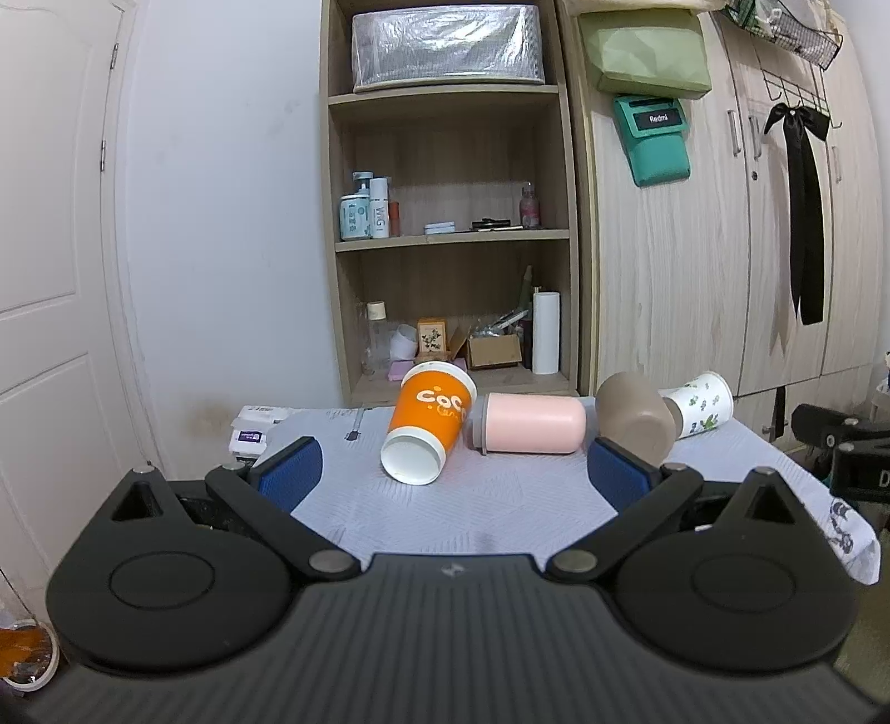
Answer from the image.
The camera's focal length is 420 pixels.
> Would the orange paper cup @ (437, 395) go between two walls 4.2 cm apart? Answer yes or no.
No.
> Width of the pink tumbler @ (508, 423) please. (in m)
0.060
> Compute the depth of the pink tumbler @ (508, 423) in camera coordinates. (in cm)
40.9
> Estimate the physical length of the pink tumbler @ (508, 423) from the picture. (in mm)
116
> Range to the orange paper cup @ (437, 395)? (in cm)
42.4
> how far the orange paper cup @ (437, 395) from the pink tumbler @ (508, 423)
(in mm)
77
